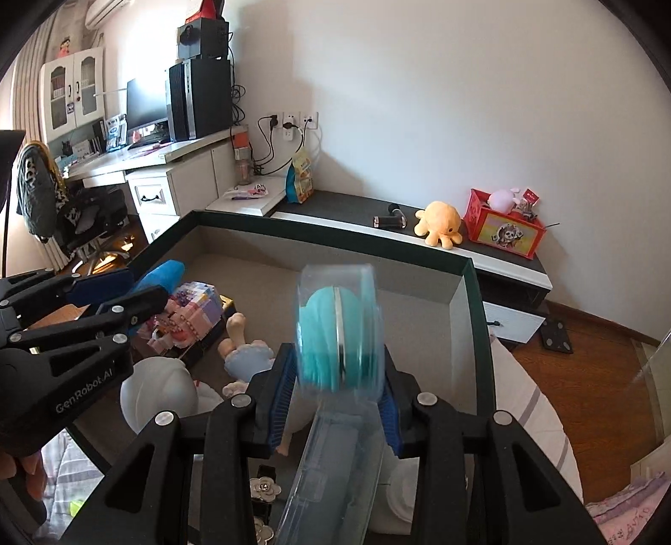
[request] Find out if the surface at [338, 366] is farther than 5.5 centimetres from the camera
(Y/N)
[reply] Y
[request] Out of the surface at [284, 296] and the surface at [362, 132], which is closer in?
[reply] the surface at [284, 296]
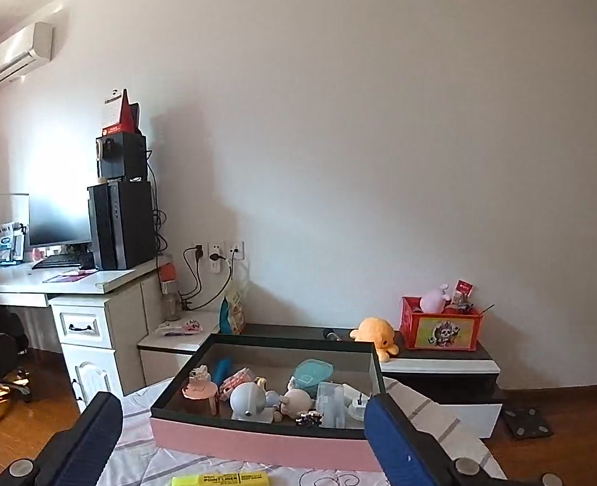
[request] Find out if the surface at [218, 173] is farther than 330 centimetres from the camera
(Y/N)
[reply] N
